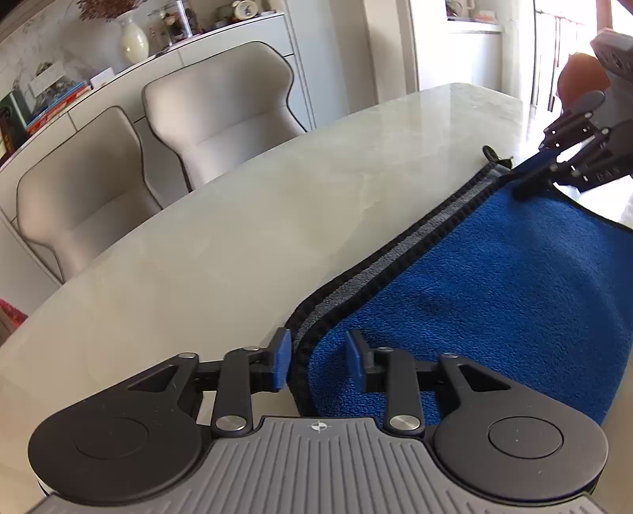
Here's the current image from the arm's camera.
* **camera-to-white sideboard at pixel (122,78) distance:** 64 cm
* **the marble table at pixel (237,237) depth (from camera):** 26 cm
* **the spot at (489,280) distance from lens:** 17 cm
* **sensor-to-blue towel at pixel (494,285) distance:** 17 cm
